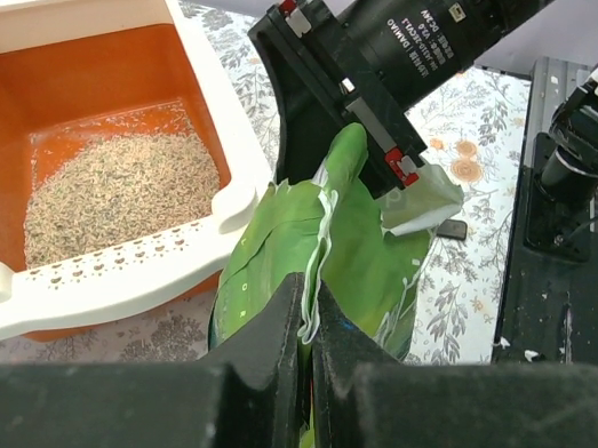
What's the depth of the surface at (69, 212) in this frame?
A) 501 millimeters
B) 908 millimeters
A
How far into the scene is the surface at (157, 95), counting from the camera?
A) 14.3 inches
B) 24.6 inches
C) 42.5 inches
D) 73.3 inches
B
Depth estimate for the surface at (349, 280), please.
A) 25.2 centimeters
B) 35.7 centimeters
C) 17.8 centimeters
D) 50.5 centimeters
C
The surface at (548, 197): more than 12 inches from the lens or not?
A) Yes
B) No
A
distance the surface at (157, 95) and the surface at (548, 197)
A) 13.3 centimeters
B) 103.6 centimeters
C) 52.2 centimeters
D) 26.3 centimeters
C
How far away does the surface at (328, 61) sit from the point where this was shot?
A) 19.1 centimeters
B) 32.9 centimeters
A
